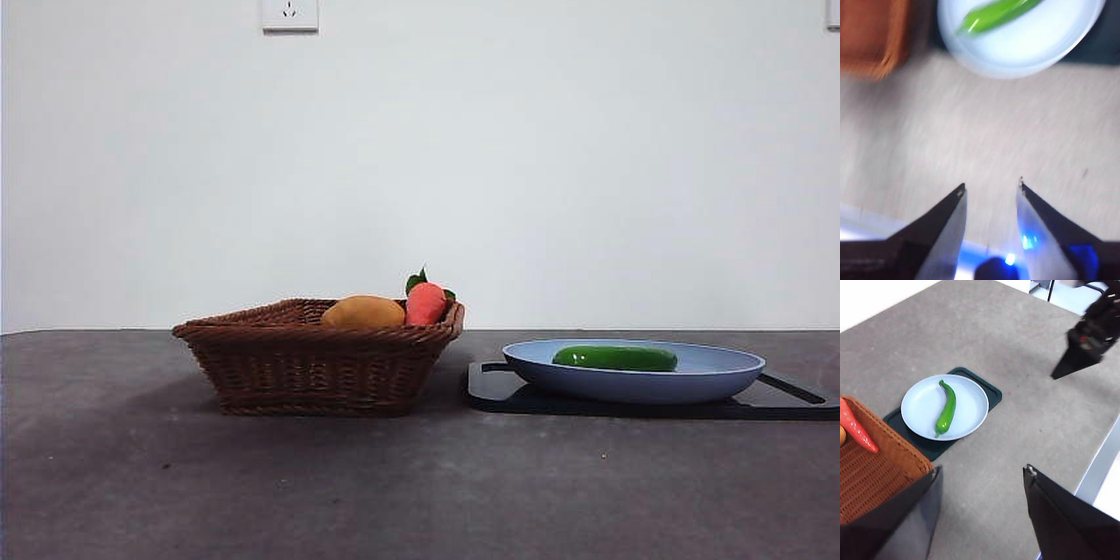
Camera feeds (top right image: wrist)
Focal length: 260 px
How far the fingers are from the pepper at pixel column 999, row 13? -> Around 26.2 cm
